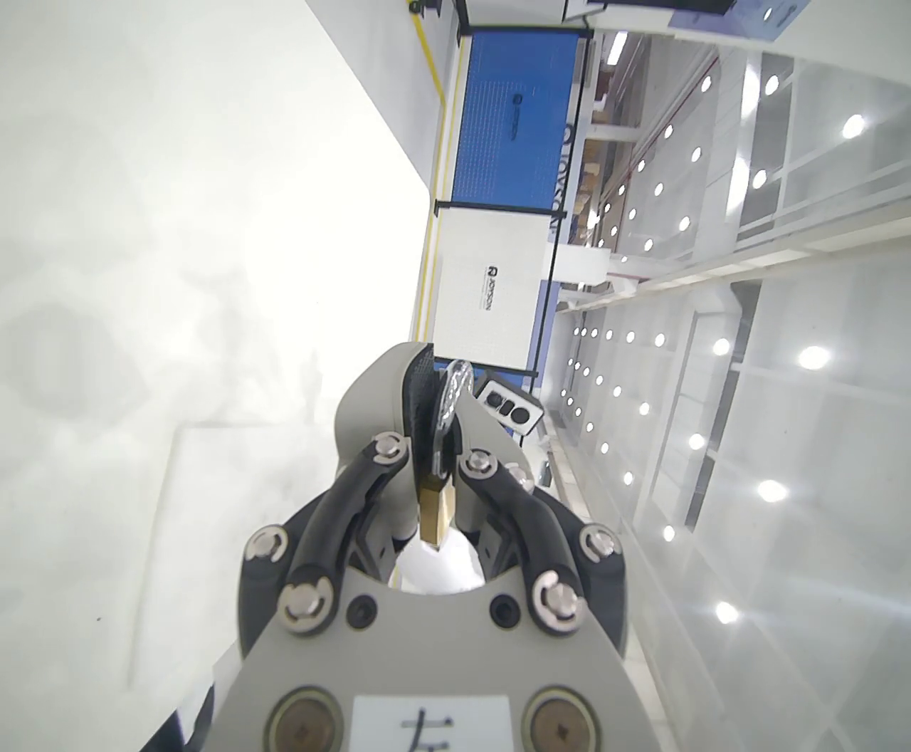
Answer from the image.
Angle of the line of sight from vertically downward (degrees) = 83
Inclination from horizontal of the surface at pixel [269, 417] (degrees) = 0
